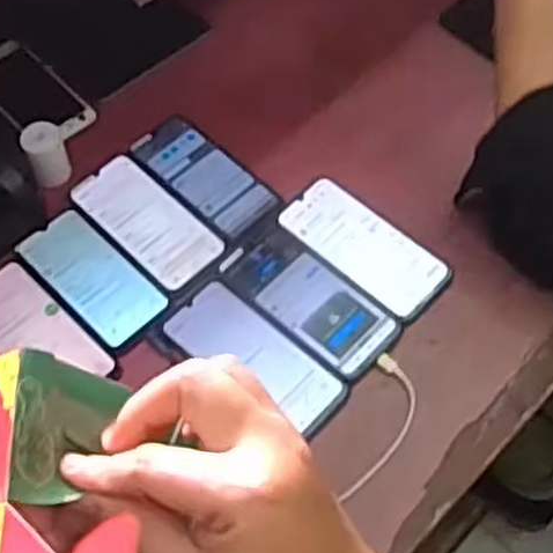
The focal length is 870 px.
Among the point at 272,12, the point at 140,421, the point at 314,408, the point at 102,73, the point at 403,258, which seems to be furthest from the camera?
the point at 102,73

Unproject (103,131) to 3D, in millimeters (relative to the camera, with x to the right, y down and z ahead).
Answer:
(-181, -152, 899)

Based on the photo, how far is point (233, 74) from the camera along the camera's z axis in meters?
0.92

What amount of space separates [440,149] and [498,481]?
0.61m

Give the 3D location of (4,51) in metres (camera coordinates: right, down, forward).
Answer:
(-0.299, -0.247, 0.937)

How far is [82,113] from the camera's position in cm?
90.9

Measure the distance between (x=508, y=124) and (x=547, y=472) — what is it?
624 millimetres

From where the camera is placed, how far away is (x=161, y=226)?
2.756 feet

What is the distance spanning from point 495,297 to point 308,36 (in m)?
0.36

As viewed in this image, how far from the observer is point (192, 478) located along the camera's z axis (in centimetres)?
30.6

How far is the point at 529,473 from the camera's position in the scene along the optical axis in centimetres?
125.7

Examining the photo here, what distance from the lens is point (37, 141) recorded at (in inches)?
33.42

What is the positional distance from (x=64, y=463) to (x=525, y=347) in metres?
0.54

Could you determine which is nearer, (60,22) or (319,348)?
(319,348)

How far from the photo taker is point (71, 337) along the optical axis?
77.4 centimetres

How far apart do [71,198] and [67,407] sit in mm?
546

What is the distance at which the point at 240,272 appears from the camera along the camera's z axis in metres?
0.81

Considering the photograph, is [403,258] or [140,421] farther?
[403,258]

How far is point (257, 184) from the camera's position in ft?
2.86

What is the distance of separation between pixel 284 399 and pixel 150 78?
1.310 feet

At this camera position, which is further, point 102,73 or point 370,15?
point 102,73

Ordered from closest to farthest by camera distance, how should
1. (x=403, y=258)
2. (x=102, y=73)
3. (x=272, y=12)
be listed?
1. (x=403, y=258)
2. (x=272, y=12)
3. (x=102, y=73)

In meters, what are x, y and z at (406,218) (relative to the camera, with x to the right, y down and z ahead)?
(0.128, -0.057, 0.858)
